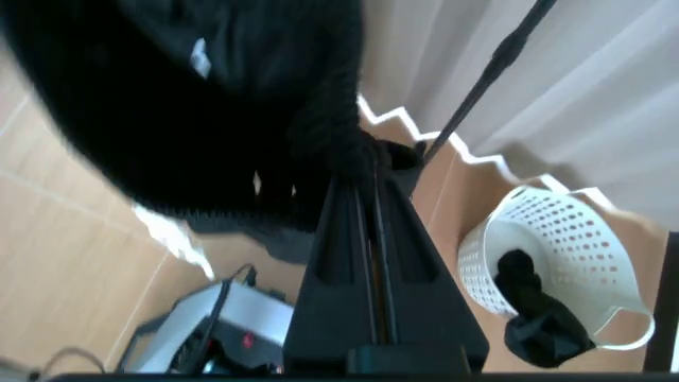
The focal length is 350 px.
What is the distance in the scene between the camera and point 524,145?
1161mm

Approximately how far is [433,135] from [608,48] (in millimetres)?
672

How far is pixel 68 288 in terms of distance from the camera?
3.837 ft

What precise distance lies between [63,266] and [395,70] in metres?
1.305

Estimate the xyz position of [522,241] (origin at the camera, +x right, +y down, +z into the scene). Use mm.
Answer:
(670, 187, 1252)

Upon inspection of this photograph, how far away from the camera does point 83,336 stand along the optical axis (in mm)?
1133

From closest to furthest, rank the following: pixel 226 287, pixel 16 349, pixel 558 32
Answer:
pixel 558 32 → pixel 226 287 → pixel 16 349

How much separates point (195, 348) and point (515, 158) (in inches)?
47.29

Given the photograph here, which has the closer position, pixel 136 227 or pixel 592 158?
pixel 592 158

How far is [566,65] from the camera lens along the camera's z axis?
775 millimetres

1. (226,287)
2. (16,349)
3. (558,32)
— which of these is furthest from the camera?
(16,349)

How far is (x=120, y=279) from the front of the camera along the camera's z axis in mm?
1188

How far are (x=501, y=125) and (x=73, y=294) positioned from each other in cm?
152.2

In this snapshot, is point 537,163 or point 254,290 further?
point 537,163

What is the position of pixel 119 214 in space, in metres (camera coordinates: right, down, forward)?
(-0.795, 0.091, 1.246)

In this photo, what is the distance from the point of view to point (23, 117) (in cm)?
131.7

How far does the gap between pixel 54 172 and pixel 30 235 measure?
0.236 metres

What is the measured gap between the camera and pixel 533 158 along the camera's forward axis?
1.182 metres

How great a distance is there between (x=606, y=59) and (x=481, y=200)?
66.1 centimetres

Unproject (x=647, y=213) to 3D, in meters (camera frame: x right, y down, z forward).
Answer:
(1.102, 0.085, 1.224)

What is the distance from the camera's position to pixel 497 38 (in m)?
0.786

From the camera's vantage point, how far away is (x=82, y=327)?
3.743 feet

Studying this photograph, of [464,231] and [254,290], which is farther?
[464,231]
